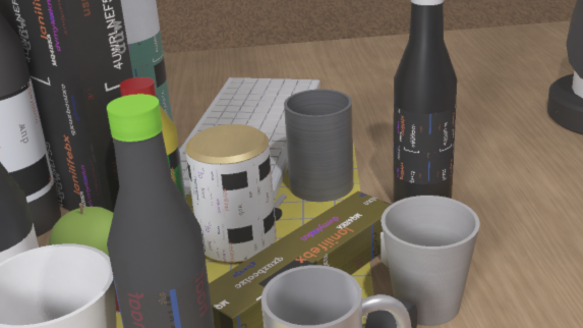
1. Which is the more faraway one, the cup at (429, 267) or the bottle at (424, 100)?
That would be the bottle.
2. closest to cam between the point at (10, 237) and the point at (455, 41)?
That's the point at (10, 237).
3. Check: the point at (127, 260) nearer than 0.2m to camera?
No
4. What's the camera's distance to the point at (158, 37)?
Its depth is about 0.818m.
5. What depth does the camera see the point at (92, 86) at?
Close to 0.693m.
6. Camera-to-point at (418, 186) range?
Roughly 0.734m.
